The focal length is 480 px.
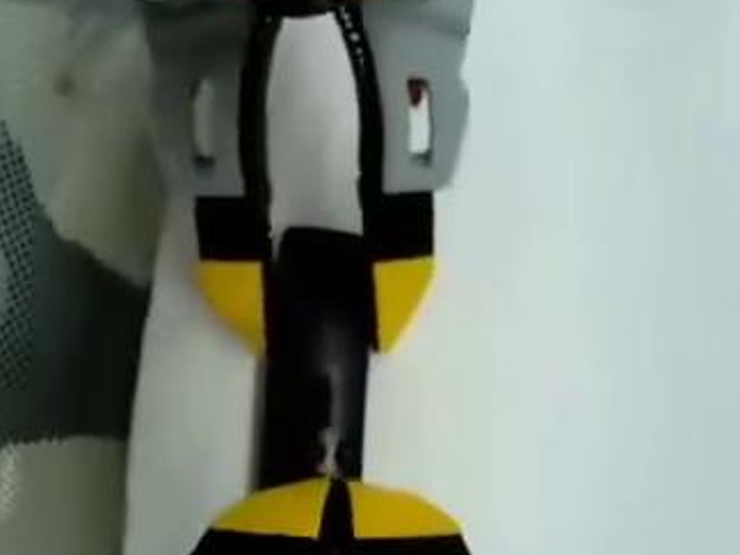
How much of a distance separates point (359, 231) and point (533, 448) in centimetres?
12.0

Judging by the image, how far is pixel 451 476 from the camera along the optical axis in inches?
7.29

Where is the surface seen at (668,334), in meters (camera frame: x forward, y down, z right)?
(0.209, 0.031, 0.150)

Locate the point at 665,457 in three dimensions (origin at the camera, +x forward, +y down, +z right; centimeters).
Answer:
(19.4, 9.0, 14.7)

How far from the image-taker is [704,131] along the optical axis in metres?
0.243

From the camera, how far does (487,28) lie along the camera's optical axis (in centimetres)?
24.1

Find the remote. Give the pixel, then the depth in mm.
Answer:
(302, 391), 174 mm

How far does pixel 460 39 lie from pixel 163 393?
168 mm

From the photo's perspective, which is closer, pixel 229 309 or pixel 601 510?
pixel 229 309

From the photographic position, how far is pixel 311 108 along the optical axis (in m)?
0.217

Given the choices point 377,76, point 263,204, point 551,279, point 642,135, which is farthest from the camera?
point 642,135

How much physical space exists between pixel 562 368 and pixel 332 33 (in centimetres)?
20.0

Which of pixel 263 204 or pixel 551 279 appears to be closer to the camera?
pixel 263 204

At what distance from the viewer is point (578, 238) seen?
0.215 m

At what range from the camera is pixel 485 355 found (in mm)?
198

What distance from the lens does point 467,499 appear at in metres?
0.183

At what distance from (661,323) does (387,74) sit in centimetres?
18.3

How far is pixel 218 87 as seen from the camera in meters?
0.122
